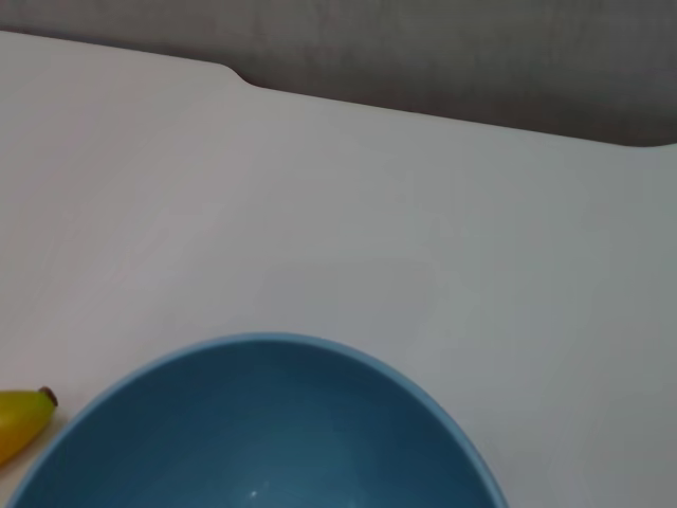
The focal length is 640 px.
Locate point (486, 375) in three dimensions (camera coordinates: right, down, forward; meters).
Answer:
(0.074, 0.063, 0.337)

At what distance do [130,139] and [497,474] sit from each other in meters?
0.40

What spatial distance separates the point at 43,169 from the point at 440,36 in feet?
1.08

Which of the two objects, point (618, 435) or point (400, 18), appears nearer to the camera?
point (618, 435)

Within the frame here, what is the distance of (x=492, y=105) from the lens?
1.716 ft

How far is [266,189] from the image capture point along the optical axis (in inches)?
18.42

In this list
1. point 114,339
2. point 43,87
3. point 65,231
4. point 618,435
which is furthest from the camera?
point 43,87

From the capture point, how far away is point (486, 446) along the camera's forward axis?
12.19 inches

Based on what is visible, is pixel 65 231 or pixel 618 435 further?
pixel 65 231

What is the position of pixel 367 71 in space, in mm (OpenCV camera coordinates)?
(19, -157, 549)

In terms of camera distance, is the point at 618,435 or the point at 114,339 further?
the point at 114,339

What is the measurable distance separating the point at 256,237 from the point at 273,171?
0.07 meters

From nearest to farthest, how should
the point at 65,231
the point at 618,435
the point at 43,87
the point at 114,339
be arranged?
the point at 618,435
the point at 114,339
the point at 65,231
the point at 43,87

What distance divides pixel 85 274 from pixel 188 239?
70 millimetres

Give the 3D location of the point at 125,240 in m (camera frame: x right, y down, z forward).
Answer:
(-0.152, -0.010, 0.445)

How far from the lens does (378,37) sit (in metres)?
0.52

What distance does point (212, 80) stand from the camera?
1.926 ft

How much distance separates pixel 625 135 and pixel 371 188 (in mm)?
205

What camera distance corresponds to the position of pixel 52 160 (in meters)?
0.53

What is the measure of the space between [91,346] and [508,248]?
0.26m

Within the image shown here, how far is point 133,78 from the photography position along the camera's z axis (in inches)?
23.85

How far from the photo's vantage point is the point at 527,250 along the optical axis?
39.8 cm

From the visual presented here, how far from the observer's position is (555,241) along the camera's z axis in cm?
40.0
